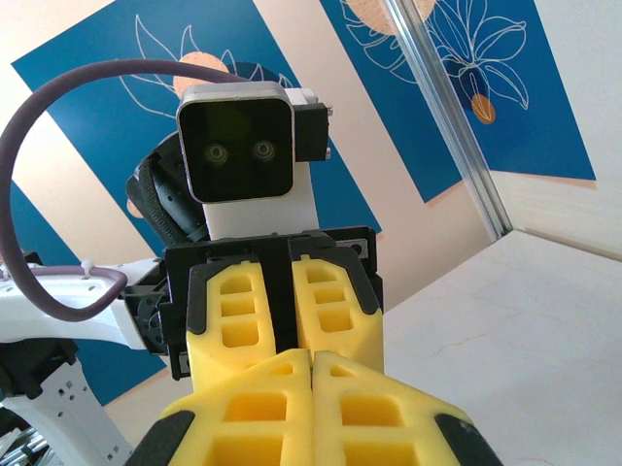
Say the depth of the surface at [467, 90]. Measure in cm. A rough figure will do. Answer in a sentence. In this image, the depth of the surface at [467, 90] is roughly 70 cm.
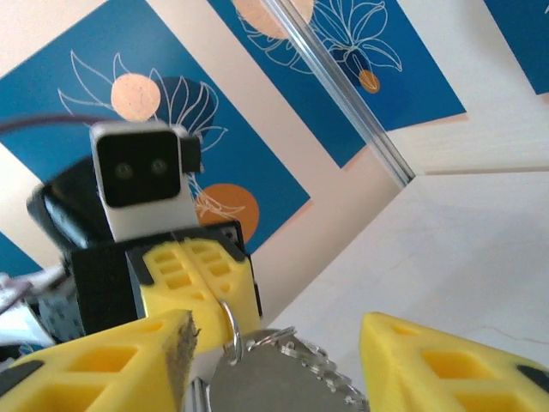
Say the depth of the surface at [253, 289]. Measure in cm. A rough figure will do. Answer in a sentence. In this image, the depth of the surface at [253, 289] is roughly 15 cm.
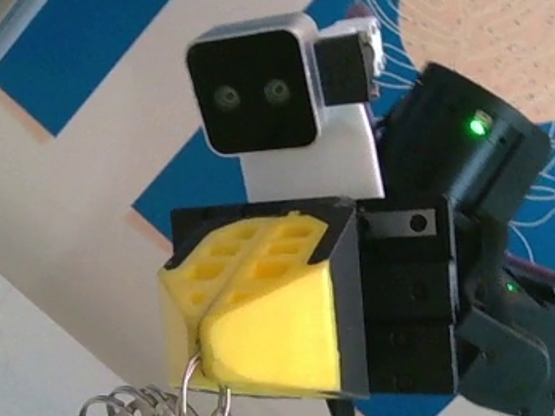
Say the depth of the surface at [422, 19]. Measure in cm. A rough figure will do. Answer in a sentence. In this image, the depth of the surface at [422, 19] is roughly 65 cm.
